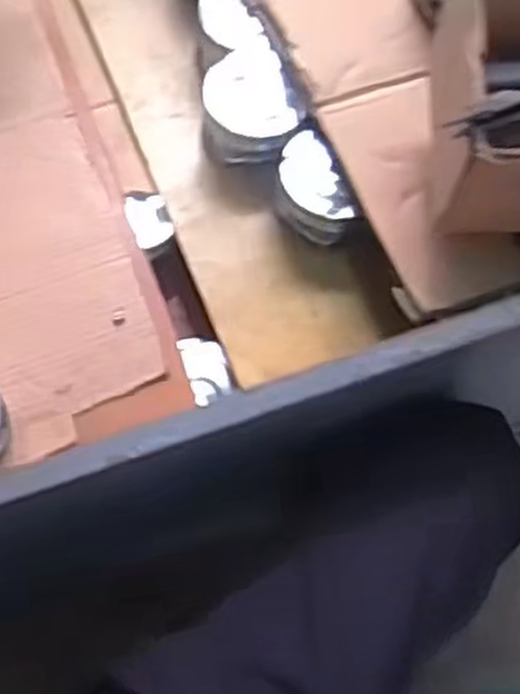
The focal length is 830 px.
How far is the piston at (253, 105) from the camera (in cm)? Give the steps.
Opposite edges: (253, 43), (253, 166)
True span ≈ 10.7 cm
Span in pixels = 166 - 43 = 123 px
Distance from the camera = focal length · true span / span in pixels = 830 · 10.7 / 123 = 72.2 cm
